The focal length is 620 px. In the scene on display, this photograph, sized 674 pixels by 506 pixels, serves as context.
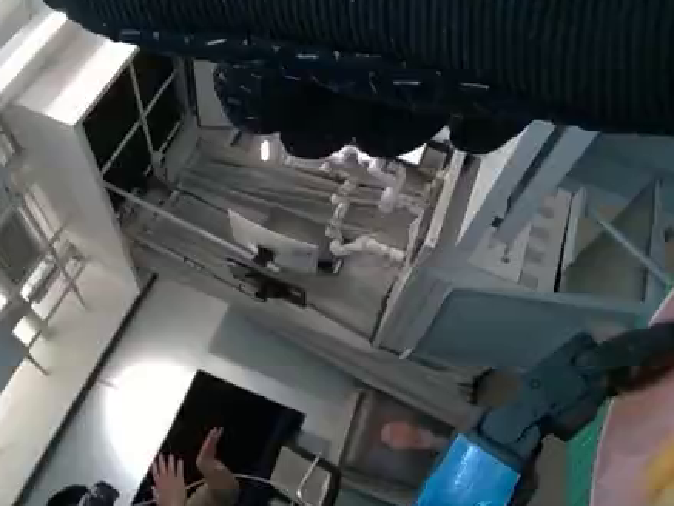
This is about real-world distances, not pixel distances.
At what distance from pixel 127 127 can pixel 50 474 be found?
222.0 centimetres

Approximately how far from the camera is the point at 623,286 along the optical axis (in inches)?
52.20

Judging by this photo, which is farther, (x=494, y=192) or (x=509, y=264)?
(x=509, y=264)

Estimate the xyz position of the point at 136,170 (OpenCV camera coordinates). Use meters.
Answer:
(-1.413, -0.582, 4.303)

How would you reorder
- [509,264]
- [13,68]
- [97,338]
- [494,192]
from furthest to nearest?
[97,338] > [509,264] > [13,68] > [494,192]

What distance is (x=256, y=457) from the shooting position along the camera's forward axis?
3.73 meters

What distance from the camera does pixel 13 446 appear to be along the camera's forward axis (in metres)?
3.81

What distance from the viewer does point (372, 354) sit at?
4129 millimetres

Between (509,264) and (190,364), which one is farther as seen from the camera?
(190,364)

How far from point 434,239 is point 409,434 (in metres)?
1.62

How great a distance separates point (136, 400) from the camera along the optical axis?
13.275 feet

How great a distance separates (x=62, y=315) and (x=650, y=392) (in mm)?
4365

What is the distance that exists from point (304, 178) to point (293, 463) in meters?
2.17

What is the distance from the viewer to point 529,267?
322.1cm

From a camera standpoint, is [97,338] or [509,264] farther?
[97,338]

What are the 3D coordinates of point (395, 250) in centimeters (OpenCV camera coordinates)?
(38.2, -1.9, 409.0)

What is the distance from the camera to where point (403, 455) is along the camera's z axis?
4.02m

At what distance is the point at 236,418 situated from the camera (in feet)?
12.54

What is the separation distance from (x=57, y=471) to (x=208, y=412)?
1.00 m

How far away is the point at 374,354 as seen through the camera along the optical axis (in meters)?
4.13

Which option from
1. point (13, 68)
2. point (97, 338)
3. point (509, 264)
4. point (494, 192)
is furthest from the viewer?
point (97, 338)

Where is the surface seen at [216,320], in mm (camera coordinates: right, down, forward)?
(-835, 462, 4314)

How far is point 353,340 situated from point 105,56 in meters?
2.32
